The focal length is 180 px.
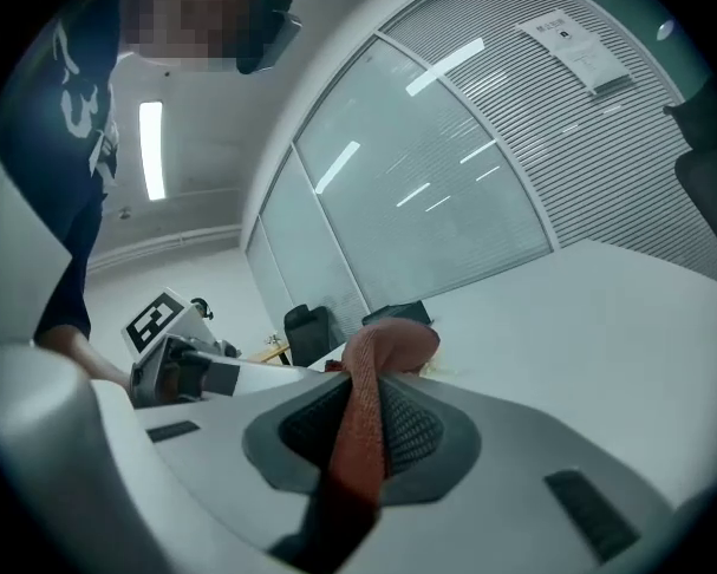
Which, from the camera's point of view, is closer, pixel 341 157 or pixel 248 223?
pixel 341 157

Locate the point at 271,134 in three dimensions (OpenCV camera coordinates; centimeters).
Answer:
(-93.0, -159.7, 143.1)

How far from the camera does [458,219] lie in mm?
706

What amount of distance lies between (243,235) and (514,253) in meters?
3.225

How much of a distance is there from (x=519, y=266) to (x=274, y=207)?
6.751 ft

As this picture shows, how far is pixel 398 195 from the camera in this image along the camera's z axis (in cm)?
85.6

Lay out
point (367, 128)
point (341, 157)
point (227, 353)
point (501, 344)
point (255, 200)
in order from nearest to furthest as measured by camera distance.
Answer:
point (227, 353) → point (501, 344) → point (367, 128) → point (341, 157) → point (255, 200)

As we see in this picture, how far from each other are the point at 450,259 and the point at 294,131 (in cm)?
156.6

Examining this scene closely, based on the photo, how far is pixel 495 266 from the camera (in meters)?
0.656

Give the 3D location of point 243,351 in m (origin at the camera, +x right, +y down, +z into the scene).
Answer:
(-1.683, 0.943, 2.306)

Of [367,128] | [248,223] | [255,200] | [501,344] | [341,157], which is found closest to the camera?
[501,344]

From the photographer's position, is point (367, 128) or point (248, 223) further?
point (248, 223)

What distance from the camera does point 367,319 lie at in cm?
67.6

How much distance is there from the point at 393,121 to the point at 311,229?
96.4cm

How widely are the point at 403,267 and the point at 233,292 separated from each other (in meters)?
2.716

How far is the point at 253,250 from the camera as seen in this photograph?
2.441 metres

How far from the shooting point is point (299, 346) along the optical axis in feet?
4.923

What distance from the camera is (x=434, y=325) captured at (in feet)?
1.599

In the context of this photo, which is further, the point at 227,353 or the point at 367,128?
the point at 367,128

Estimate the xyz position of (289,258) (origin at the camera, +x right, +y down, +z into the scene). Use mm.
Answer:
(-695, -292, 1743)

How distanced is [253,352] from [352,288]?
6.922ft

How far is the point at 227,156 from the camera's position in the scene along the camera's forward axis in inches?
75.07

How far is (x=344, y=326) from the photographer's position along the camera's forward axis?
1.469 meters
